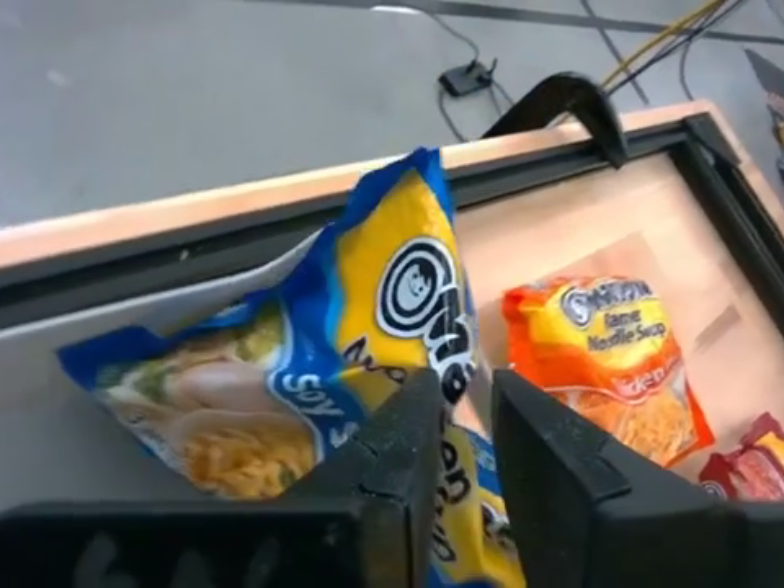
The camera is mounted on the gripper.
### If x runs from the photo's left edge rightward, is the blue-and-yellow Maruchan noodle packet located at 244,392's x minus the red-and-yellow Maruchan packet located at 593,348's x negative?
Yes.

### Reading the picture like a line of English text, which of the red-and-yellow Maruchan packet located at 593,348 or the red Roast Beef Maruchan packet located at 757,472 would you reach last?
The red Roast Beef Maruchan packet.

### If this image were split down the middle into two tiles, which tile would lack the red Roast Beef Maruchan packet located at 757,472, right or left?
Left.

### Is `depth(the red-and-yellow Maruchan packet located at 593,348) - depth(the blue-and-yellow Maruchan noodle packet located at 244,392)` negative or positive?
Positive.

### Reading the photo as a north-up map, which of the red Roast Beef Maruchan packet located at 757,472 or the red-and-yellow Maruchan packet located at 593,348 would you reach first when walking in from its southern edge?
The red Roast Beef Maruchan packet.

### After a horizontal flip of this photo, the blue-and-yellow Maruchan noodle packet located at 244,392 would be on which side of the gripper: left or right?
Right.

